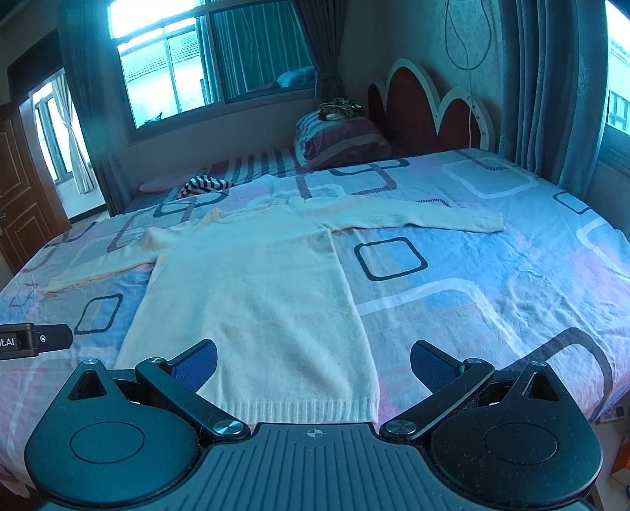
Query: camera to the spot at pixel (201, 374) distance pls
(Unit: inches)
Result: ~4.3 in
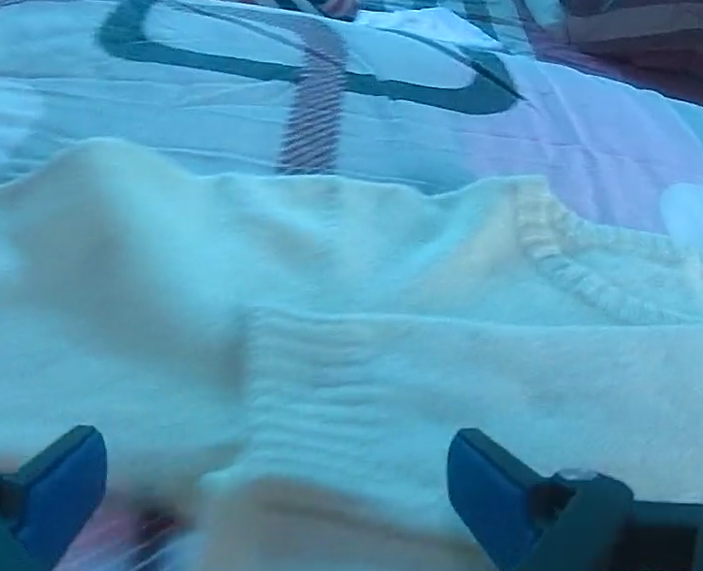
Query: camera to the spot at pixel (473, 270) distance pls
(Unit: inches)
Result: ~10.9 in
